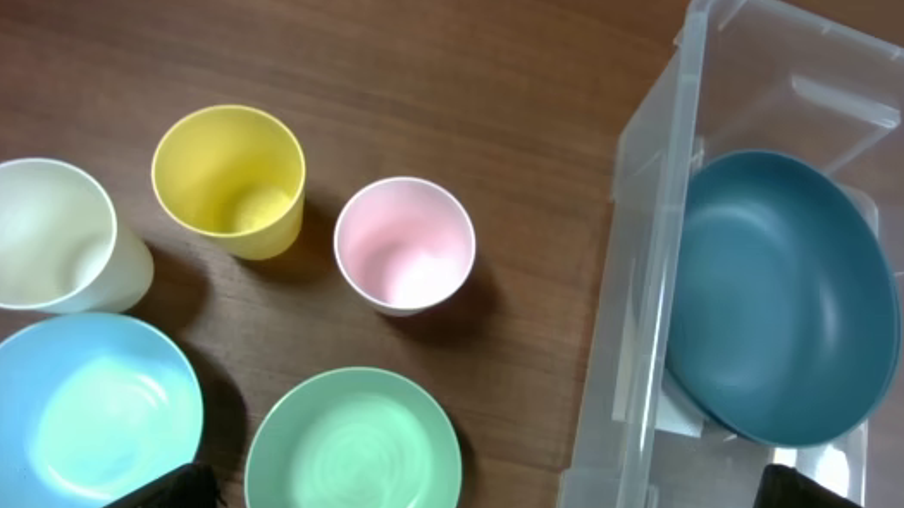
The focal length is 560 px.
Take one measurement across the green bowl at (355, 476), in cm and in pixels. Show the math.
Actual size: about 12.0 cm
Edge pixels: (245, 477), (462, 477)
Size in pixels = 462 - 245 = 217 px
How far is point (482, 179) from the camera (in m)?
0.416
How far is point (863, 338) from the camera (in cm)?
38.7
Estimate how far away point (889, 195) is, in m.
0.463
